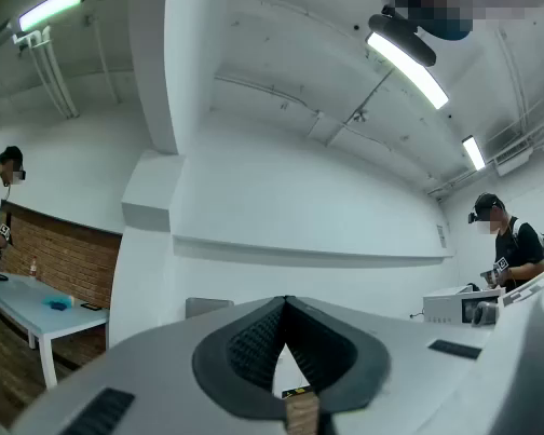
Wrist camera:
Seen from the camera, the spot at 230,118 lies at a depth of one hundred seventy-eight centimetres.
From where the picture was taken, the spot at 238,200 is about one hundred forty-three centimetres away.
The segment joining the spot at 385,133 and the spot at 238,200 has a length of two hundred eleven centimetres.
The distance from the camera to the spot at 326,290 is one hundred fifty-two centimetres.
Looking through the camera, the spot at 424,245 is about two hundred sixteen centimetres away.
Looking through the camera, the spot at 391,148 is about one hundred ninety-nine centimetres away.
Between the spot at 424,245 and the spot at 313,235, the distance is two hundred thirty-seven centimetres.
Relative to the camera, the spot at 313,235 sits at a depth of one hundred fifty-three centimetres.
